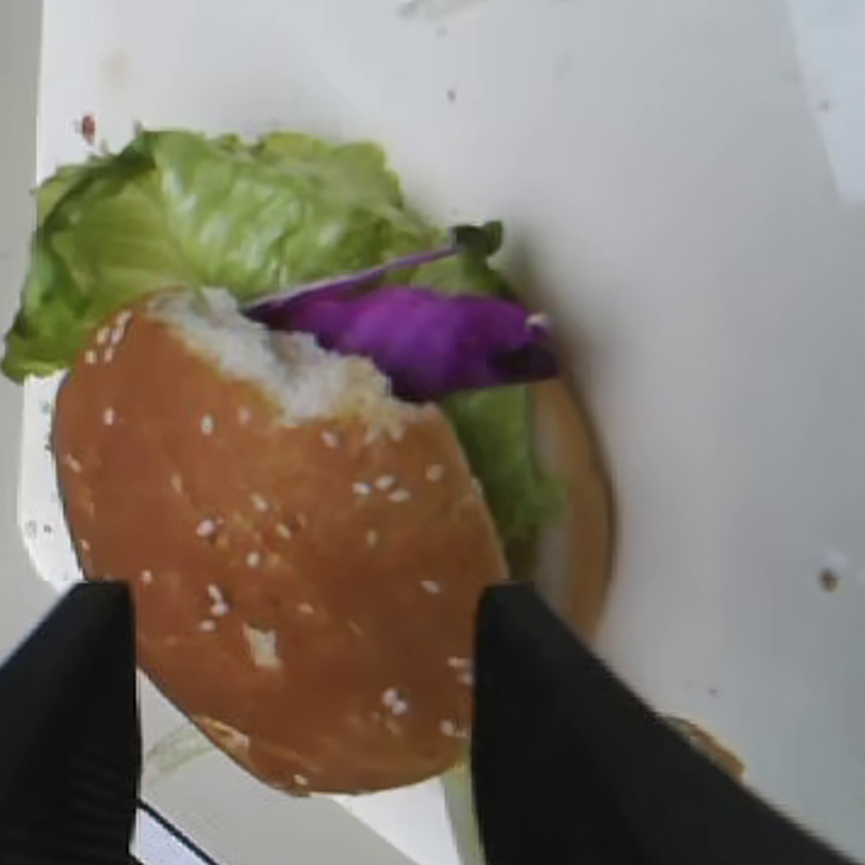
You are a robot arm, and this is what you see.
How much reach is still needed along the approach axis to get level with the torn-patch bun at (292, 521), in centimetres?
It's 3.0 cm.
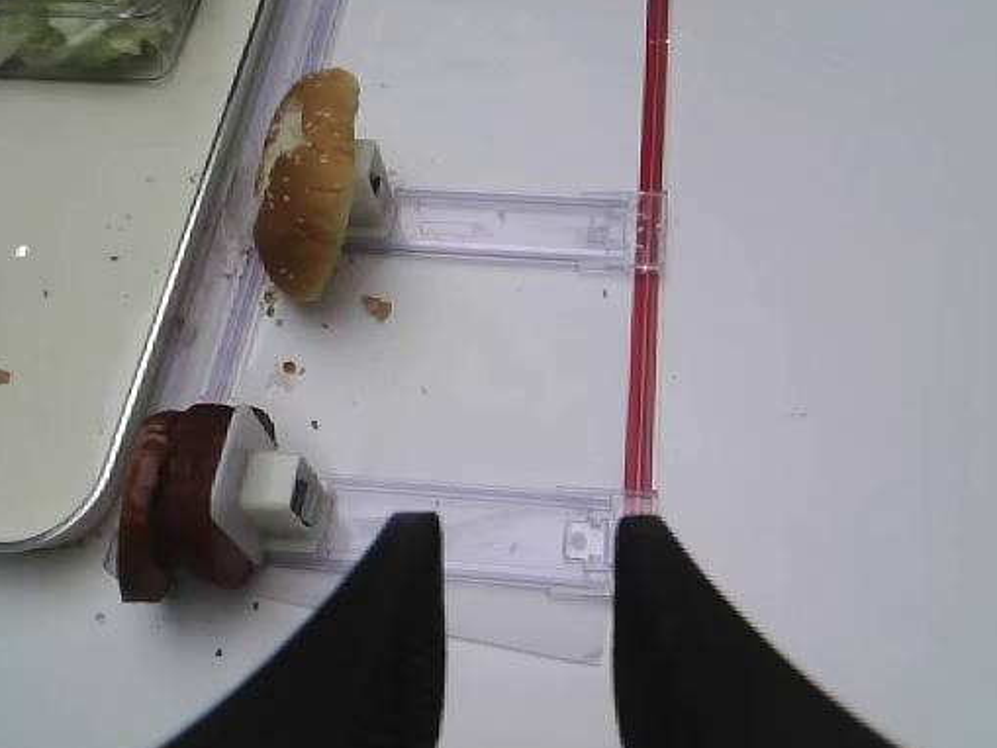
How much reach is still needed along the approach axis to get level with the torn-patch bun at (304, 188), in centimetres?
It's 23.2 cm.
